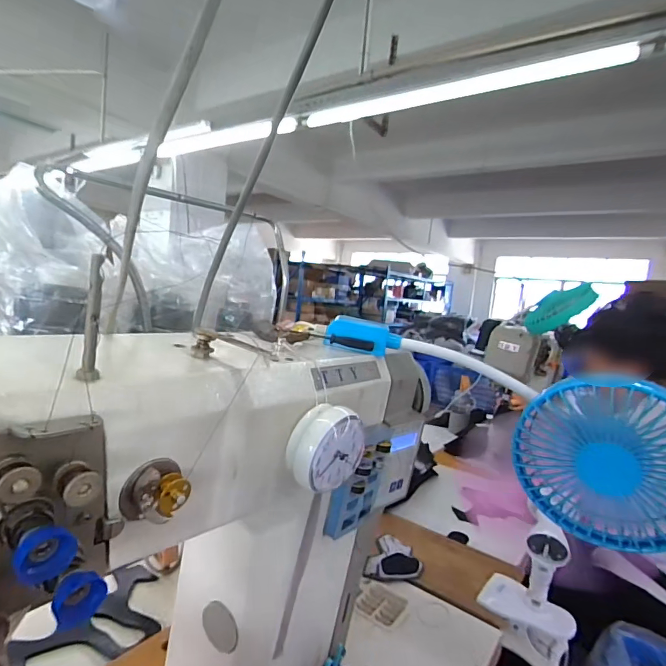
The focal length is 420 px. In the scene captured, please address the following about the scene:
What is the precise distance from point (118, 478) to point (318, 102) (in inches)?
80.79

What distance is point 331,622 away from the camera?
530 mm

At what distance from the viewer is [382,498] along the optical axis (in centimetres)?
50.6

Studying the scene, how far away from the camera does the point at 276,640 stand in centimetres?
42.4

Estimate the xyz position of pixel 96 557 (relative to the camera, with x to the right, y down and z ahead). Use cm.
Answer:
(-13.7, 13.0, 24.4)

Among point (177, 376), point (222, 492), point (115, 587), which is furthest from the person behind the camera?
point (115, 587)

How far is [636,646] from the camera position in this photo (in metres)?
0.997

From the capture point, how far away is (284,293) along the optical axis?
539 mm

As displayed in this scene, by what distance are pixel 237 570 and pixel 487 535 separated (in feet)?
2.739

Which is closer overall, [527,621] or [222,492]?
[222,492]

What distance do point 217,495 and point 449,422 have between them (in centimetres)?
192.7

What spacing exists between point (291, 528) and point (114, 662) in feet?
1.184

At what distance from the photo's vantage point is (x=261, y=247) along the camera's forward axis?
20.78 inches

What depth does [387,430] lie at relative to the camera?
48.2 centimetres

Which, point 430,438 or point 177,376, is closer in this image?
point 177,376

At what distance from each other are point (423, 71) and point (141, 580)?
1.675 m

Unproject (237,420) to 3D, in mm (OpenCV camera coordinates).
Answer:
(-68, 62, 299)

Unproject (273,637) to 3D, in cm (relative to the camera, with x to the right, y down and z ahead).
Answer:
(-6.0, 30.5, 42.2)

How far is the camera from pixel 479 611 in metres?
0.714

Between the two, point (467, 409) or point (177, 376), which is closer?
point (177, 376)

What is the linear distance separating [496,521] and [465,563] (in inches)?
9.77

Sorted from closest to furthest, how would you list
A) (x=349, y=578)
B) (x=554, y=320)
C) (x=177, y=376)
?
(x=177, y=376) < (x=349, y=578) < (x=554, y=320)

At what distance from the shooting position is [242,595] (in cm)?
40.8
